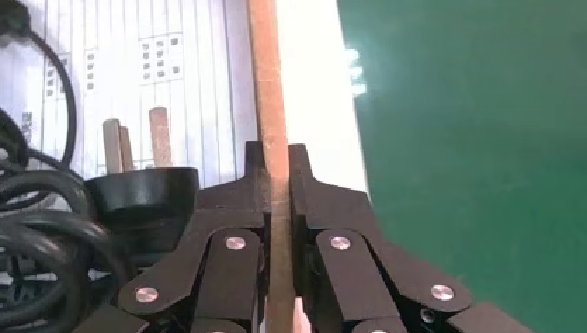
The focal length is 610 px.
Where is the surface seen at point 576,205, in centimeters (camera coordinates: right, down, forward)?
(40.5, 5.6, 91.7)

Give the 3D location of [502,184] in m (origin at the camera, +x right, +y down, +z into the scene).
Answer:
(0.305, 0.027, 0.930)

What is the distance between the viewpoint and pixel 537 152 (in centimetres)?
94.4

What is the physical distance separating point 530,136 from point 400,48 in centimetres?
24.0

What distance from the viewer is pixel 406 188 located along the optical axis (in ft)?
3.06

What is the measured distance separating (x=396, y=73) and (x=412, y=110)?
67 millimetres

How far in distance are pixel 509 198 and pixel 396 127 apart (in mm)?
193

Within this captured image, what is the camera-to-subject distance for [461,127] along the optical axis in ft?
3.15

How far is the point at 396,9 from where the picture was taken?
1031mm

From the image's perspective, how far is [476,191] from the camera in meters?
0.93

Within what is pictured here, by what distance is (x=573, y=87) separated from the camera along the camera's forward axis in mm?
975

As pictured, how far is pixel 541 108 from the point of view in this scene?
3.168 ft

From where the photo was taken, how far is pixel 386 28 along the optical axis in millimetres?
1019

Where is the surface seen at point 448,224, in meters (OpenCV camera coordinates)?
(0.223, 0.083, 0.913)

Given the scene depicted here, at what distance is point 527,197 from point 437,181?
0.422 feet

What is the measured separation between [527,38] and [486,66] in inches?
3.28

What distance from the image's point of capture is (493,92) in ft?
3.21
